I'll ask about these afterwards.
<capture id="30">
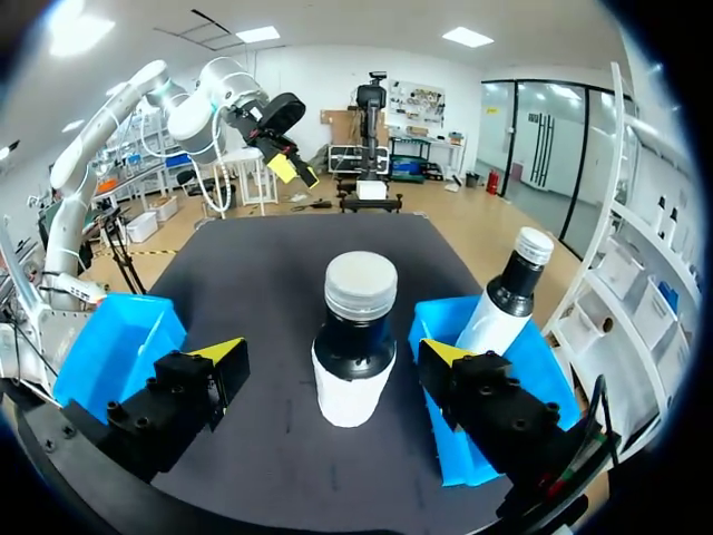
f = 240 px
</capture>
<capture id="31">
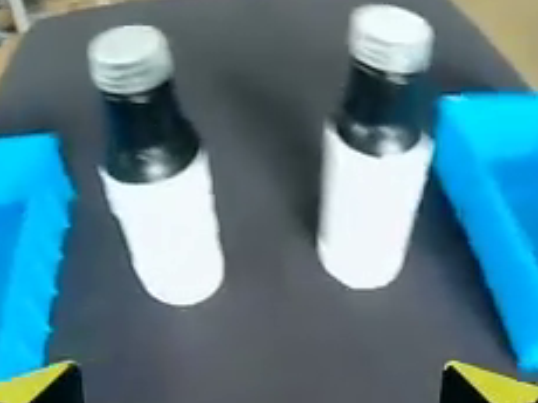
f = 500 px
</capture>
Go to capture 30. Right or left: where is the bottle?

right

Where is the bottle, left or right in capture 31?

left

